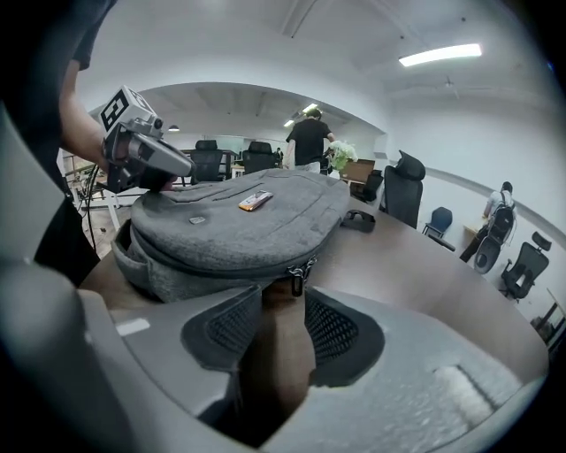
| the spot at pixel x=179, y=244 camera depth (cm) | 7.9 |
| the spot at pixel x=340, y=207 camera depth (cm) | 23.1 |
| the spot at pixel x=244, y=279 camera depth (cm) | 9.5 |
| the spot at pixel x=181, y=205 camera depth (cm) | 20.7 |
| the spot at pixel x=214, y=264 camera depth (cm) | 8.2 |
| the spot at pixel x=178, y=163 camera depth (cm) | 14.4 |
